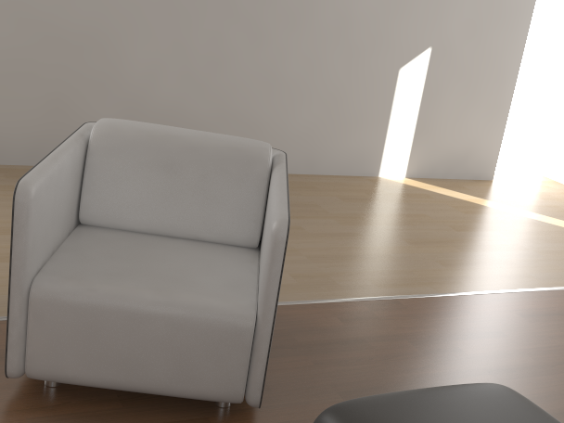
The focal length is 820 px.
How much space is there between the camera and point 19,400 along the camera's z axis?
2434 mm

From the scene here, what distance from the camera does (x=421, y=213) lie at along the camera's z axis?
5.07 m

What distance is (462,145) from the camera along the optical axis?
6069mm

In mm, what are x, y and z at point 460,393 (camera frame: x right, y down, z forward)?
(472, 481, 2138)

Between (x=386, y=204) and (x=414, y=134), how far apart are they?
906mm

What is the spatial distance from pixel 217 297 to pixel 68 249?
1.79ft

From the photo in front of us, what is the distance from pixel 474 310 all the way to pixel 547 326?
0.33 m

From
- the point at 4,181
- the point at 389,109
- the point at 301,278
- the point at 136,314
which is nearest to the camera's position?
the point at 136,314

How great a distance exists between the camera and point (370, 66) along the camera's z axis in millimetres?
5517

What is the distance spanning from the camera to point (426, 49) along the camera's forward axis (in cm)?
566

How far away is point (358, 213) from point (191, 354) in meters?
2.60

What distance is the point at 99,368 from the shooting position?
2.40 m

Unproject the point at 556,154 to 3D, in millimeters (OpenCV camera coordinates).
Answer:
(2241, -467, 6661)

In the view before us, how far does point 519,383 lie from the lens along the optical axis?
9.89 feet

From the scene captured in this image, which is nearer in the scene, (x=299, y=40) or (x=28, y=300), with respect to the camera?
(x=28, y=300)

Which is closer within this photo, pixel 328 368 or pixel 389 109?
pixel 328 368

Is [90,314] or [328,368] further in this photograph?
[328,368]

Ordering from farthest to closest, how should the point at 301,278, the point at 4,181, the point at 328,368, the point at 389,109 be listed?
the point at 389,109 → the point at 4,181 → the point at 301,278 → the point at 328,368

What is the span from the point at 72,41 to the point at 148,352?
2751 mm

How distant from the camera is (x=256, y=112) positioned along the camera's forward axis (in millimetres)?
5270

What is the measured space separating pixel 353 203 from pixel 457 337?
1.83 m

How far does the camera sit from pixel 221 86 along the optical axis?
5.11 meters

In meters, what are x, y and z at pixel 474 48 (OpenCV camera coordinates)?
(1.37, -1.15, 5.83)
